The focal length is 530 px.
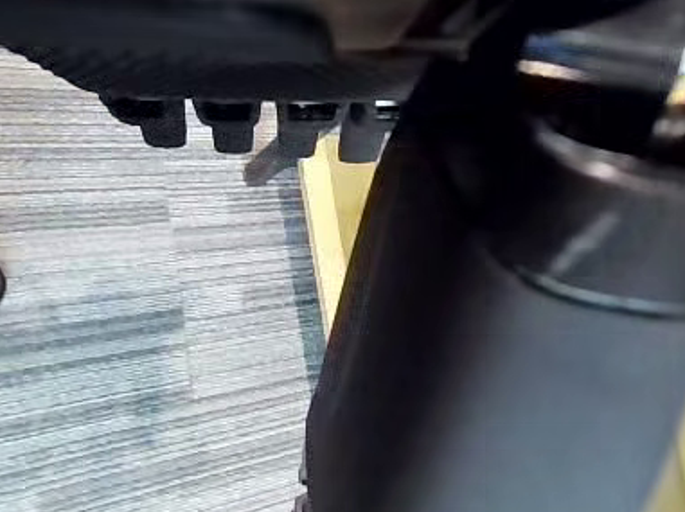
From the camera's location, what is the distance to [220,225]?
2.003 feet

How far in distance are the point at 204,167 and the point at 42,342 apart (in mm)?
252

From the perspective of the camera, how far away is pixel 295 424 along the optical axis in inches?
25.02

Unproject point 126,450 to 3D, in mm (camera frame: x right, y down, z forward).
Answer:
(-220, 197, 538)

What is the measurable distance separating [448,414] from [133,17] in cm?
4.4

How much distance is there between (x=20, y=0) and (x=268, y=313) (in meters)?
0.60

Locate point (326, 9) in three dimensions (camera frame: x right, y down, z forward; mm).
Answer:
(-1, -22, 46)

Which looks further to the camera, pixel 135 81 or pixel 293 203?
pixel 293 203

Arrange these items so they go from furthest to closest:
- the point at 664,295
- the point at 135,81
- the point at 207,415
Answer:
the point at 207,415 → the point at 135,81 → the point at 664,295

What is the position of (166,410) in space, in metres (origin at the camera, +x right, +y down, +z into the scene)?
(-0.187, 0.164, 0.562)

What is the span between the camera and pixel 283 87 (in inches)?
2.42

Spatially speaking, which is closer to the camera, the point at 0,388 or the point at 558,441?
the point at 558,441

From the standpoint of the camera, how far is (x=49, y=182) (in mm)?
520

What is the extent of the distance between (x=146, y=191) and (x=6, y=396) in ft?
0.80

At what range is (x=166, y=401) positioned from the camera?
0.56m

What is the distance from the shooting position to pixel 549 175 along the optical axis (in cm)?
4.1

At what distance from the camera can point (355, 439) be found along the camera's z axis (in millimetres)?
54

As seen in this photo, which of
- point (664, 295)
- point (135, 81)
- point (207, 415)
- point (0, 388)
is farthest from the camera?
point (207, 415)

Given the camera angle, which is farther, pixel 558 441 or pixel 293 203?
pixel 293 203

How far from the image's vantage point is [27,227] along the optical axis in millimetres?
507

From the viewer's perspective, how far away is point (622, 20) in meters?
0.05

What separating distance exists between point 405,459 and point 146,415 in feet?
1.85
